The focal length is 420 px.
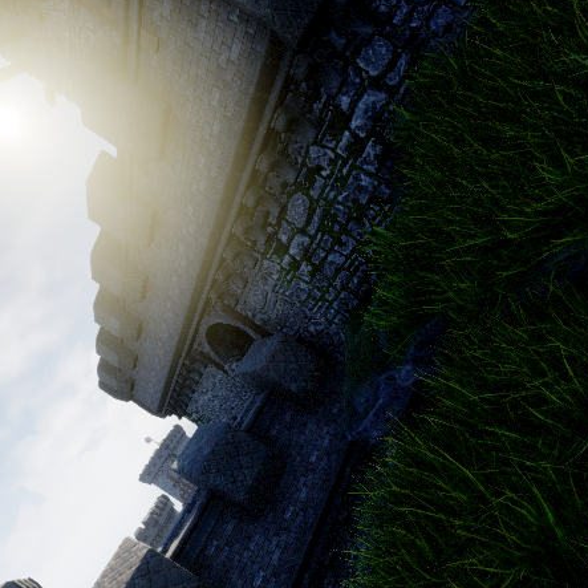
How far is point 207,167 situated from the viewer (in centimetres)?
906

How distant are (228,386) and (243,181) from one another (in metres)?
10.2

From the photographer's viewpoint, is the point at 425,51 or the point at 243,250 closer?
the point at 425,51

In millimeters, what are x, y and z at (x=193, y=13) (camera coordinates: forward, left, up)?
(7026, 1671, 4539)

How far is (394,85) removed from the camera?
23.5 feet

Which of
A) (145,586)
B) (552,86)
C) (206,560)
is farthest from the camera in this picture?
(206,560)

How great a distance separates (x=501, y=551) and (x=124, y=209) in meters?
10.1

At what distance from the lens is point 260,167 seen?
8670mm

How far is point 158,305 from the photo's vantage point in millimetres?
14017

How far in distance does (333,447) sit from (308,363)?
2296 millimetres

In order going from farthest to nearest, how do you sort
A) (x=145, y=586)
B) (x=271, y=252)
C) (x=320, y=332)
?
(x=320, y=332), (x=271, y=252), (x=145, y=586)

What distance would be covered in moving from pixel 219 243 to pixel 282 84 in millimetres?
4474

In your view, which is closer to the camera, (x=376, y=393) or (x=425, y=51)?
(x=376, y=393)

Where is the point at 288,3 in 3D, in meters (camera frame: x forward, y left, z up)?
(6.46, 0.11, 4.26)

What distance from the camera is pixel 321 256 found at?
33.0ft

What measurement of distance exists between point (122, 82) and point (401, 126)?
5.36 metres

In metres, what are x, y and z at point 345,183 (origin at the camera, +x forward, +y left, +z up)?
(8.51, -0.97, 2.14)

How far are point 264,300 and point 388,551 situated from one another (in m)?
8.70

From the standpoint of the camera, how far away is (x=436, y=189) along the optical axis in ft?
16.2

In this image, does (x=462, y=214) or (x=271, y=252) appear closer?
(x=462, y=214)

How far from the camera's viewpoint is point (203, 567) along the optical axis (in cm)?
852

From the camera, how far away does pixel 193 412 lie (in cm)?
2079

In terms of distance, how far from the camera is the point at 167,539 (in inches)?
468
